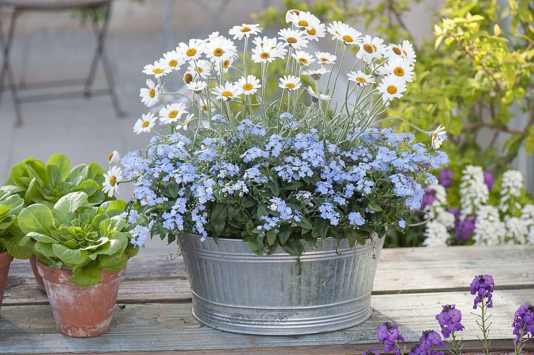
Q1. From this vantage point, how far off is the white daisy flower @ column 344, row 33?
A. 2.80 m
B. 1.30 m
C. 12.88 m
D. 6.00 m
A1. B.

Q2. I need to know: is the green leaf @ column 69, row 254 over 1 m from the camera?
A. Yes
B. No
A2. A.

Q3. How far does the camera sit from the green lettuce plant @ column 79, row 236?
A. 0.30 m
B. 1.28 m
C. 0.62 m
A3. B.

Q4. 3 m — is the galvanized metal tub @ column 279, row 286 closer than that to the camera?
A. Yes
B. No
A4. A.

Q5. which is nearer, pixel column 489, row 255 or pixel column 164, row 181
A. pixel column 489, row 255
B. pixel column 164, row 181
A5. B.

